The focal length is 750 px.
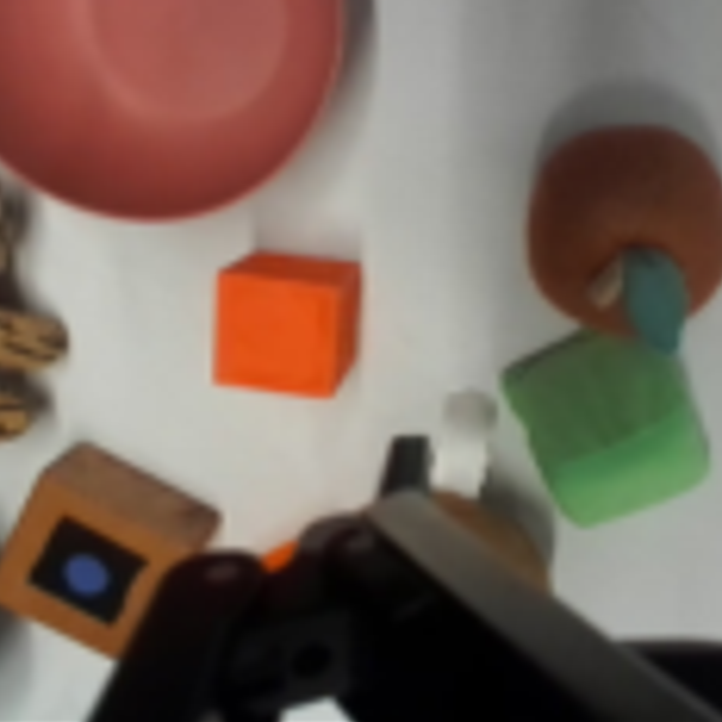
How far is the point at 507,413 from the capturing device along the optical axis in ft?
1.309

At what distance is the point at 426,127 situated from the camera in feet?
1.188

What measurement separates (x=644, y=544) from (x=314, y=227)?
0.824 feet

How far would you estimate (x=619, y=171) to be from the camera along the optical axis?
11.54 inches

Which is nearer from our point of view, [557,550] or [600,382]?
[600,382]

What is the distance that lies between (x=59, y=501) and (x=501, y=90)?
307mm

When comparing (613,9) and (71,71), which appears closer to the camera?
(613,9)

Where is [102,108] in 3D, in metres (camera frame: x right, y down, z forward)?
(-0.119, -0.119, 0.376)

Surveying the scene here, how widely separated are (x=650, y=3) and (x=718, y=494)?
25.6 centimetres

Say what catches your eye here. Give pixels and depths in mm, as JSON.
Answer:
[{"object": "green triangle", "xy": [606, 426], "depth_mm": 348}, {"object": "pink bowl", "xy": [133, 71], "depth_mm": 375}, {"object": "orange cube", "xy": [289, 320], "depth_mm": 351}]

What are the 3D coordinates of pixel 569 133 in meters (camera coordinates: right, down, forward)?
(0.100, -0.110, 0.349)

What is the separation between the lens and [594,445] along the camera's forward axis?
0.349 metres

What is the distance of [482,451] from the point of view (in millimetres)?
382

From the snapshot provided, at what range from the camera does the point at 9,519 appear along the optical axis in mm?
475

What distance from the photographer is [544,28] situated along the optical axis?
13.32 inches

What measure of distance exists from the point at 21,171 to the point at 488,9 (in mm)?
217

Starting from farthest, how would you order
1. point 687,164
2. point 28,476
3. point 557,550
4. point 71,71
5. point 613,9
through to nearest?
1. point 28,476
2. point 557,550
3. point 71,71
4. point 613,9
5. point 687,164

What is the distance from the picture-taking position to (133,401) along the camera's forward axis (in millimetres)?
437
